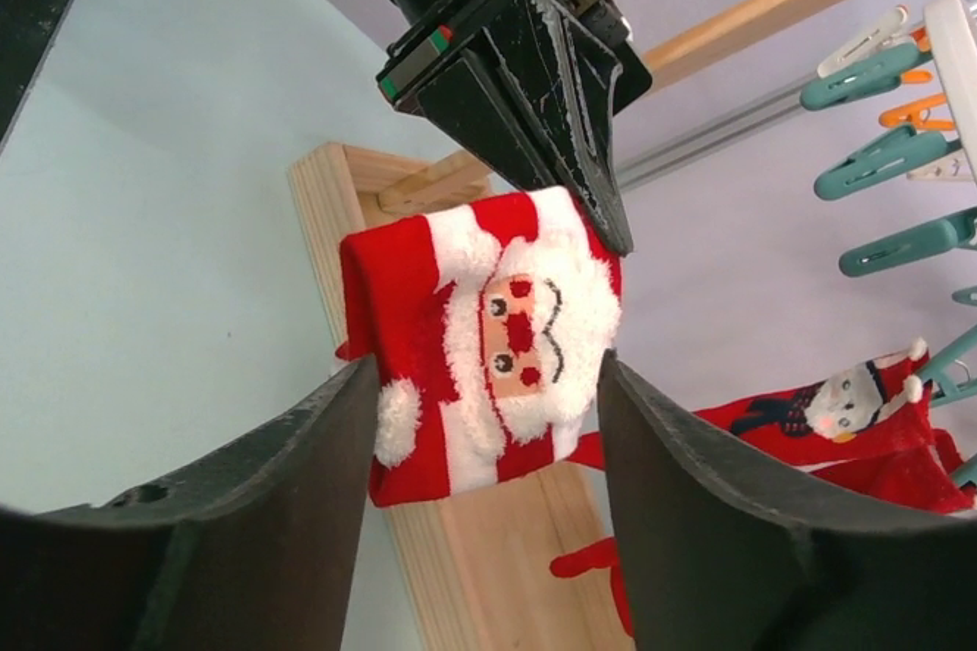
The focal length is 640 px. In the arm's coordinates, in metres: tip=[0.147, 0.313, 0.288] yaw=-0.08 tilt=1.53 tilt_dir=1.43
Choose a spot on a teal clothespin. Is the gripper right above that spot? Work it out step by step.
Teal clothespin: pixel (948, 232)
Going straight down, the gripper lands at: (420, 394)
Offset right in the picture ≈ 0.190 m
Offset up in the picture ≈ 0.114 m
Picture right, in the arm's axes = (cos(yaw), sin(yaw)) = (cos(-0.08), sin(-0.08)) = (0.997, -0.080)
Picture up, in the arm's axes = (-sin(yaw), cos(yaw)) = (0.080, 0.997)
Move = offset right × picture right + offset up × picture up = 0.190 × (0.997, -0.080) + 0.114 × (0.080, 0.997) = (0.199, 0.098) m
Goal = tip + move = (0.147, 0.313) + (0.199, 0.098) = (0.346, 0.411) m
Length of the move = √(0.199² + 0.098²) = 0.222 m
Lined up (within 0.02 m)? 0.222 ≥ 0.02, so no
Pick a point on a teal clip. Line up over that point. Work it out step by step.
Teal clip: pixel (905, 150)
Going straight down, the gripper lands at: (420, 394)
Offset right in the picture ≈ 0.183 m
Offset up in the picture ≈ 0.161 m
Picture right, in the arm's axes = (cos(yaw), sin(yaw)) = (cos(-0.08), sin(-0.08)) = (0.997, -0.080)
Picture up, in the arm's axes = (-sin(yaw), cos(yaw)) = (0.080, 0.997)
Move = offset right × picture right + offset up × picture up = 0.183 × (0.997, -0.080) + 0.161 × (0.080, 0.997) = (0.195, 0.146) m
Goal = tip + move = (0.147, 0.313) + (0.195, 0.146) = (0.342, 0.459) m
Length of the move = √(0.195² + 0.146²) = 0.244 m
Lined up before the move (within 0.02 m)? 0.244 ≥ 0.02, so no
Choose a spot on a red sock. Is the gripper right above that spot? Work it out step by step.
Red sock: pixel (852, 416)
Going straight down, the gripper lands at: (420, 394)
Offset right in the picture ≈ 0.240 m
Offset up in the picture ≈ 0.060 m (measured parallel to the ground, though from here the point appears below the landing spot)
Picture right, in the arm's axes = (cos(yaw), sin(yaw)) = (cos(-0.08), sin(-0.08)) = (0.997, -0.080)
Picture up, in the arm's axes = (-sin(yaw), cos(yaw)) = (0.080, 0.997)
Move = offset right × picture right + offset up × picture up = 0.240 × (0.997, -0.080) + 0.060 × (0.080, 0.997) = (0.244, 0.041) m
Goal = tip + move = (0.147, 0.313) + (0.244, 0.041) = (0.391, 0.354) m
Length of the move = √(0.244² + 0.041²) = 0.247 m
Lined up (within 0.02 m)? 0.247 ≥ 0.02, so no
